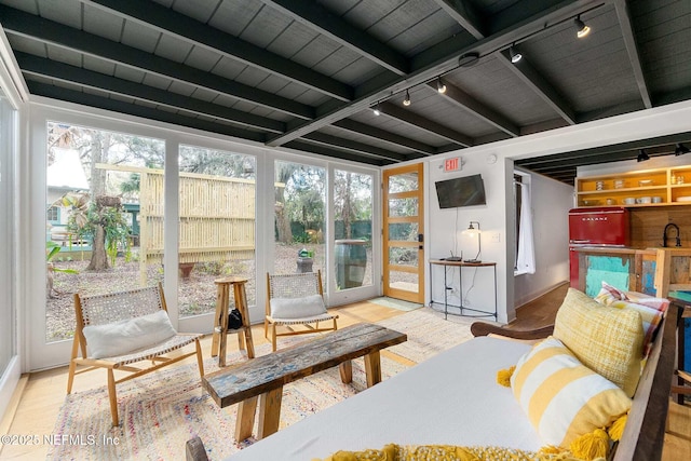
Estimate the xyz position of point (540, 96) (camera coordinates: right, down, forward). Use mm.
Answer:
(1767, -1214, 2738)

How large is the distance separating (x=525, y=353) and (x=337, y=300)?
351 centimetres

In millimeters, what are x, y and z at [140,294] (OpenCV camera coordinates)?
(-1771, 551, 2615)

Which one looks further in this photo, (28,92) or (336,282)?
(336,282)

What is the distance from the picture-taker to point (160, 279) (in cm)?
329

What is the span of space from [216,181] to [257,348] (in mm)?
2012

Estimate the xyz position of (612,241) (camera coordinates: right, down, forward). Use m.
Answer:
(3.88, 0.16, 4.38)

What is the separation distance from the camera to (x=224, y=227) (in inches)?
148

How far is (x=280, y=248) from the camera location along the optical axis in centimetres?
425

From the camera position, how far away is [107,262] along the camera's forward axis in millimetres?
3000

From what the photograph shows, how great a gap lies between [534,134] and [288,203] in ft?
10.8

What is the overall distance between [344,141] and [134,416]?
11.8 feet

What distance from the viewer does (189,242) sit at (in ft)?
11.4

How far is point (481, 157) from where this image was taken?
4.23m

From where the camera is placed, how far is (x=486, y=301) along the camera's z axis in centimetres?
423

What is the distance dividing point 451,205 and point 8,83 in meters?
4.67

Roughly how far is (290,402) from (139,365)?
61.0 inches

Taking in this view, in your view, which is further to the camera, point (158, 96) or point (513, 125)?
point (513, 125)

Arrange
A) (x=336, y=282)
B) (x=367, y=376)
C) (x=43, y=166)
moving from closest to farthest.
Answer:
(x=367, y=376) → (x=43, y=166) → (x=336, y=282)

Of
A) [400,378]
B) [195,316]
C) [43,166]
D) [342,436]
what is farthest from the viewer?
[195,316]

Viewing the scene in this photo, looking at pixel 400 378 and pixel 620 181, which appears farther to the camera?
pixel 620 181

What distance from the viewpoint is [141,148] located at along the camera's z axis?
10.5 ft

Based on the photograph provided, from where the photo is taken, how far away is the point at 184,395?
2.22m
